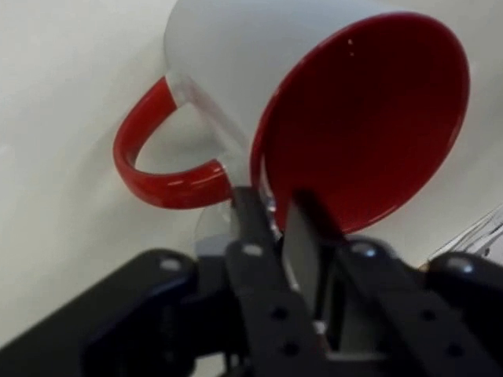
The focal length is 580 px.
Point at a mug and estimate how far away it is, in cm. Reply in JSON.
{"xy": [342, 104], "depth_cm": 24.8}
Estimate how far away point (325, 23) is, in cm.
18.5
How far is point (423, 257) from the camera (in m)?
0.446
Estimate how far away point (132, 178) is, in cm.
22.7
